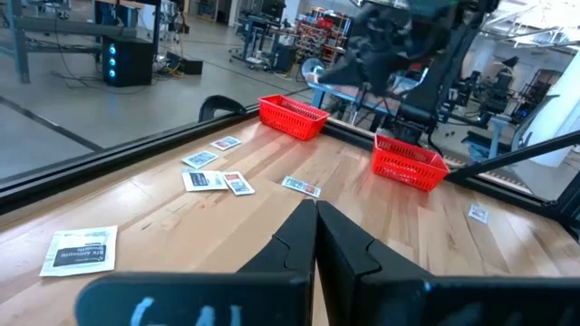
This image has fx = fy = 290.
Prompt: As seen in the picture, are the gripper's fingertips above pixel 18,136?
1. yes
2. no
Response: 2

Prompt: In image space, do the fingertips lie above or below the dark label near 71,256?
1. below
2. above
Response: 2

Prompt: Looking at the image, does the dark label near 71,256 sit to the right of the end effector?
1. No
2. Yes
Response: 1

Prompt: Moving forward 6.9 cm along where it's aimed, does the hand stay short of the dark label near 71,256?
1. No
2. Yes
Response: 2

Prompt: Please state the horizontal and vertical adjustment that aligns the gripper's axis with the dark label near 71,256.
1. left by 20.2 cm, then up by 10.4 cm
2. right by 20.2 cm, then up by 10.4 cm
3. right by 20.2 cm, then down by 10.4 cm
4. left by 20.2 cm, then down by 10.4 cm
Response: 4

